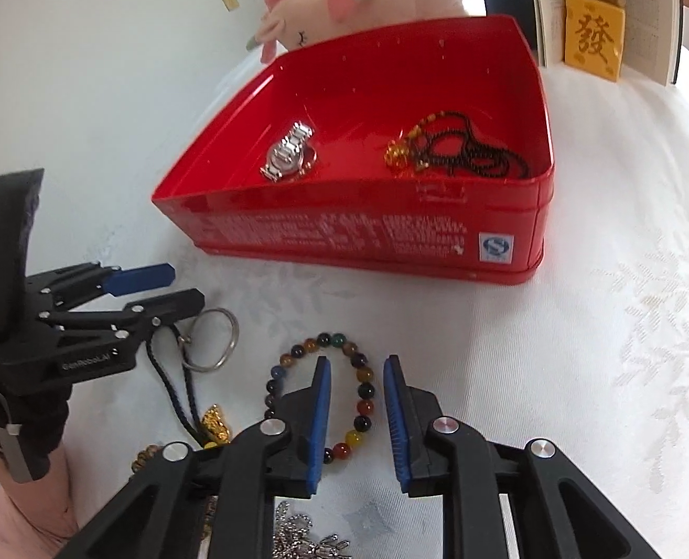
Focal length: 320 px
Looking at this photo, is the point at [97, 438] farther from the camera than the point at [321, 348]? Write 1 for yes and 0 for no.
1
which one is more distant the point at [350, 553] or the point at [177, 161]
point at [177, 161]
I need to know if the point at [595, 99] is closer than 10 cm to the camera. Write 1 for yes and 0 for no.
0
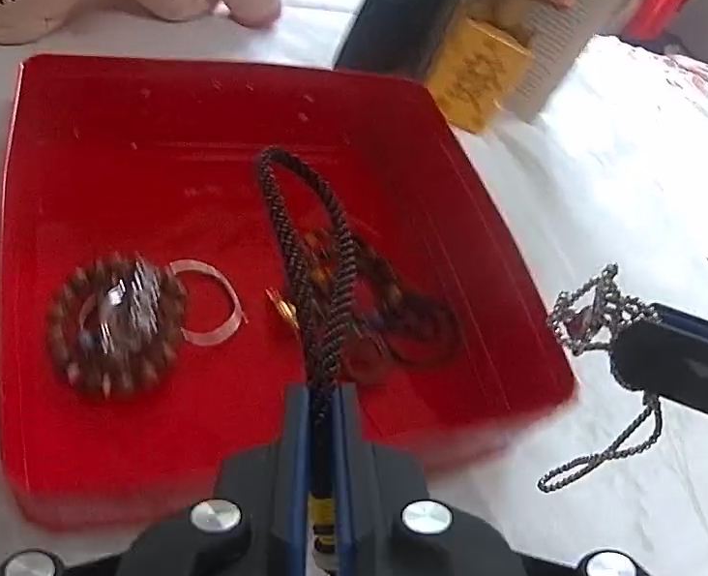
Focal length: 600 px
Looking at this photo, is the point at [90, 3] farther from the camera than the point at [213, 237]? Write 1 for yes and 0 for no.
1
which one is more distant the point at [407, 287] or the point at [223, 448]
point at [407, 287]
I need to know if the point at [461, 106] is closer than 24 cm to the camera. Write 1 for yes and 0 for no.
0
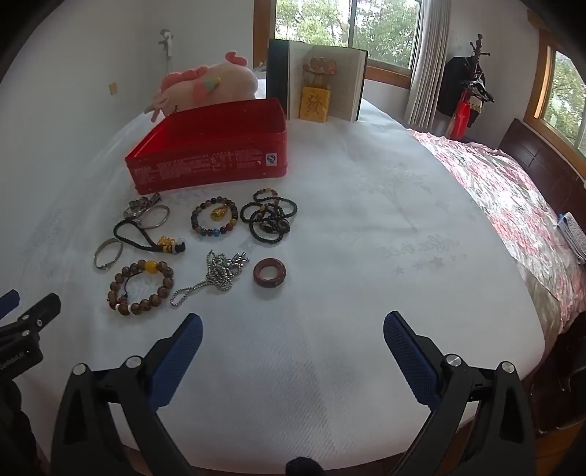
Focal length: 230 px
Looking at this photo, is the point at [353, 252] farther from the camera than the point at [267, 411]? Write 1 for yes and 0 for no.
1
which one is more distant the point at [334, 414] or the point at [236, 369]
point at [236, 369]
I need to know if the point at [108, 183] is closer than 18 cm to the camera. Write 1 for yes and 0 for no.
0
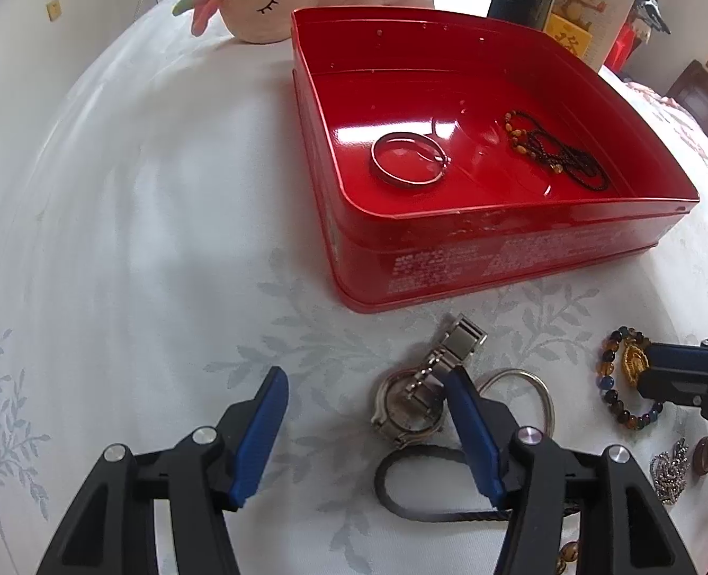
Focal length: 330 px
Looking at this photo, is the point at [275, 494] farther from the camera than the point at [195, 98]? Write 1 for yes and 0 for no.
0
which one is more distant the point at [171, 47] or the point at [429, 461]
point at [171, 47]
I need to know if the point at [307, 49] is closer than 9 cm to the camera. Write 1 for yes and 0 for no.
0
